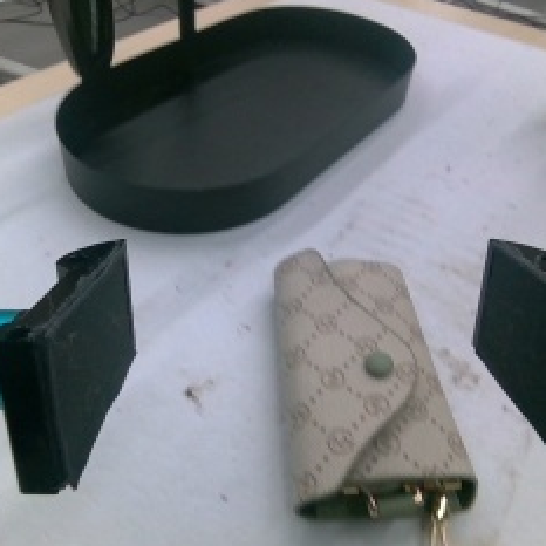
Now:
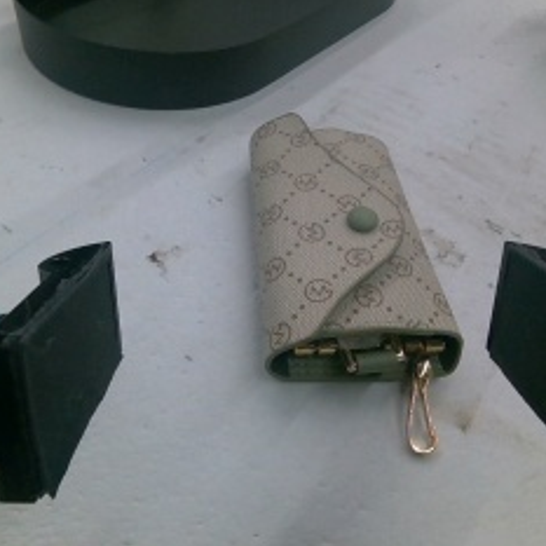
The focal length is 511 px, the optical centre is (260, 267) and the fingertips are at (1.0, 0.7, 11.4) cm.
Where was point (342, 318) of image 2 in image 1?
[363, 467]
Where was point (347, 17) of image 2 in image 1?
[361, 127]
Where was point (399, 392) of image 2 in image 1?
[420, 528]
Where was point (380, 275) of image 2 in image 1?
[397, 420]
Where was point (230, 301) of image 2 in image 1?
[260, 436]
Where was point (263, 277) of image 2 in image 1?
[290, 420]
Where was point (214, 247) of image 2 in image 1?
[244, 379]
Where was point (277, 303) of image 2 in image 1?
[303, 453]
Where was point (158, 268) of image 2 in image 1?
[193, 403]
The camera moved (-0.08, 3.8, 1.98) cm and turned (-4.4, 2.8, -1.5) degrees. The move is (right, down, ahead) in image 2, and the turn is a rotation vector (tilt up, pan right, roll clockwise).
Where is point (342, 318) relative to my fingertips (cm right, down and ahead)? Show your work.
Same point in image 1: (363, 467)
Lens distortion: small
Corrected for the turn = (363, 467) rotated by (4.4, -2.8, 1.5) degrees = (330, 424)
Shift in y = 424 − 318 = 106 px
Pixels from centre = 424 − 267 = 157 px
Depth = (focal length × move down − pixels from centre × move ahead) / shift = (511 × 3.8 − 157 × 1.98) / 106 = (1941.8 − 310.86) / 106 = 1630.94 / 106 = 15.4 cm
Right of the camera = (x − centre x) × depth / focal length = (342 − 260) × 15.4 / 511 = 2.5 cm
Down from the camera = (y − centre y) × depth / focal length = (318 − 267) × 15.4 / 511 = 1.5 cm
Offset = (right, down, depth) − fingertips = (2.5, 1.5, 15.4) − (1.0, 0.7, 11.4) = (1.5, 0.8, 4.0) cm
If I closed now, would that point be between the fingertips? no
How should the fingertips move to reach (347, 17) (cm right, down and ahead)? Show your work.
Same point in image 1: (361, 127)
Lens distortion: small
Corrected for the turn = (361, 127) rotated by (4.4, -2.8, 1.5) degrees = (342, 88)
Shift in y = 88 − 17 = 71 px
Pixels from centre = 88 − 267 = -179 px
Depth = (focal length × move down − pixels from centre × move ahead) / shift = (511 × 3.8 − (-179) × 1.98) / 71 = (1941.8 − (-354.42)) / 71 = 2296.22 / 71 = 32.3 cm
Right of the camera = (x − centre x) × depth / focal length = (347 − 260) × 32.3 / 511 = 5.5 cm
Down from the camera = (y − centre y) × depth / focal length = (17 − 267) × 32.3 / 511 = -15.8 cm
Offset = (right, down, depth) − fingertips = (5.5, -15.8, 32.3) − (1.0, 0.7, 11.4) = (4.5, -16.5, 20.9) cm
If I closed now, would that point be between the fingertips? no
